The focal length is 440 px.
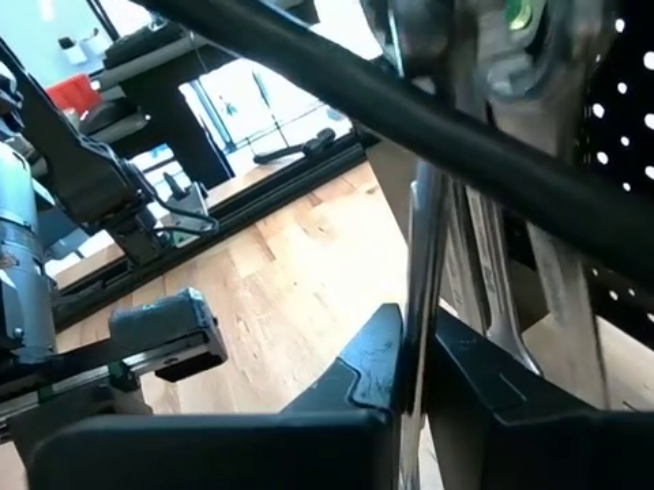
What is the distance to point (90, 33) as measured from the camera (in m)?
2.33

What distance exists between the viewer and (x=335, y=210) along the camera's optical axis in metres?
0.54

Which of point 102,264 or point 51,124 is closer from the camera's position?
point 51,124

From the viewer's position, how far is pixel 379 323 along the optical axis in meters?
0.09

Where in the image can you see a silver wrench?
(417, 245)

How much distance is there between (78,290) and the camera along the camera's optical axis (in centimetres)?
61.1

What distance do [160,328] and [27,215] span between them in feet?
0.32

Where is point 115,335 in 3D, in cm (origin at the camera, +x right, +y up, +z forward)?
(-7.6, -3.3, 16.8)

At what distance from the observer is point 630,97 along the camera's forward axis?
0.16 meters

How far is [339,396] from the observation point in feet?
0.21

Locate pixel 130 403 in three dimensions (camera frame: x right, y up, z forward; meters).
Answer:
(-0.076, -0.062, 0.178)

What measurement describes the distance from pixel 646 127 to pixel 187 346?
19.9 centimetres

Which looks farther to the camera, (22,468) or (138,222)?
(138,222)

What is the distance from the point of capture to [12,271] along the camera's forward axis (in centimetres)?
18.6

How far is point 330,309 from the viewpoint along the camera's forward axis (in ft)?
1.32

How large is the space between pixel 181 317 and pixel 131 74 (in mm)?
768

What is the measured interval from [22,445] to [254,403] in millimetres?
212

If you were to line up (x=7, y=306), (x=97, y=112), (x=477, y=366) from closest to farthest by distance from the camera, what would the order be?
1. (x=477, y=366)
2. (x=7, y=306)
3. (x=97, y=112)
